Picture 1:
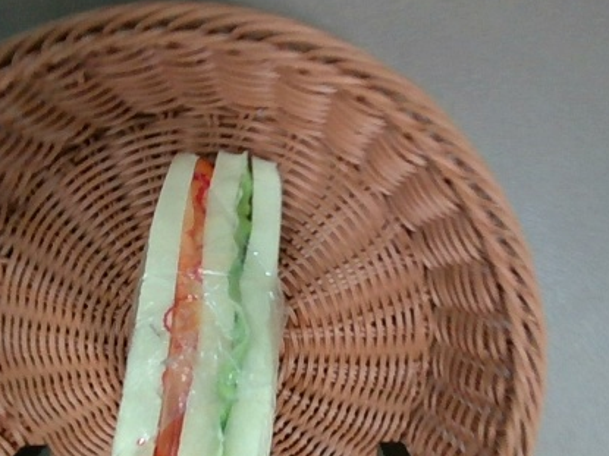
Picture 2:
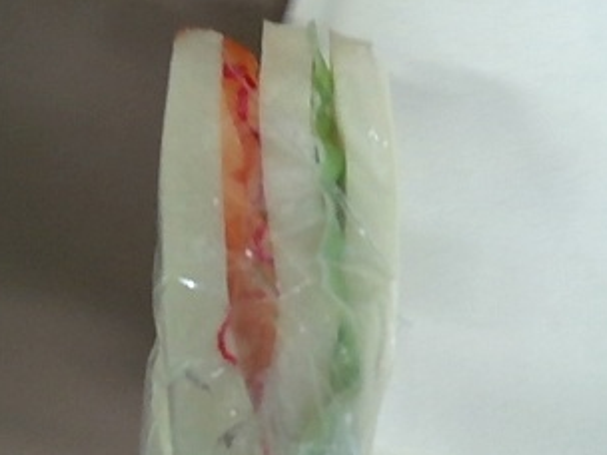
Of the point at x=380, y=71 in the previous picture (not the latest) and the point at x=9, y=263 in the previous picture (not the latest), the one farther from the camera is the point at x=9, y=263 in the previous picture (not the latest).
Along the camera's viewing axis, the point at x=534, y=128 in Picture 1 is 0.267 m out.
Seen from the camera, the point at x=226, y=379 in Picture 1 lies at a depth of 0.192 m.
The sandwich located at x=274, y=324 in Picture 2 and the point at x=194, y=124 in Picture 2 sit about 0.041 m from each other.
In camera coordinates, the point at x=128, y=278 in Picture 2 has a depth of 0.290 m.
